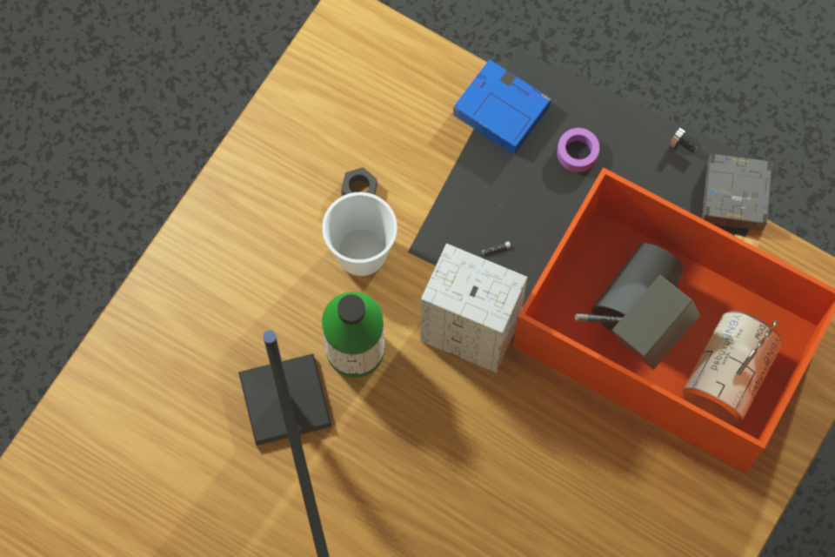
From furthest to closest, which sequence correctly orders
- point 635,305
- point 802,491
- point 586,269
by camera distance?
point 802,491, point 586,269, point 635,305

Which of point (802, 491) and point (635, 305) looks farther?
point (802, 491)

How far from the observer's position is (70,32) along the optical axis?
3.13 meters

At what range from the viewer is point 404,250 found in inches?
88.40

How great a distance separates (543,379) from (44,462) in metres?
0.57

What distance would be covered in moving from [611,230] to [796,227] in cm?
86.4

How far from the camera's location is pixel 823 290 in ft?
6.93

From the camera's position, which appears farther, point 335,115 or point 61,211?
point 61,211

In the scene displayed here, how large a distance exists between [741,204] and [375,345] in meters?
0.47

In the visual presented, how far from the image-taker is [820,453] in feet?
9.57

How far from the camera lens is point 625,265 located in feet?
7.15

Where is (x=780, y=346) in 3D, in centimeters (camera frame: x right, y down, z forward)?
(40.9, 7.7, 216.0)

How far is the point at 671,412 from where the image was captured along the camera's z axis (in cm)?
211.1

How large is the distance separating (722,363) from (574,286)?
20.5 cm

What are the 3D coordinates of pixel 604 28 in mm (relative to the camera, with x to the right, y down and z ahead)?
(307, -409, 3138)

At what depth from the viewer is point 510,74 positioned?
2287mm

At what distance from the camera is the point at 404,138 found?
7.511 feet
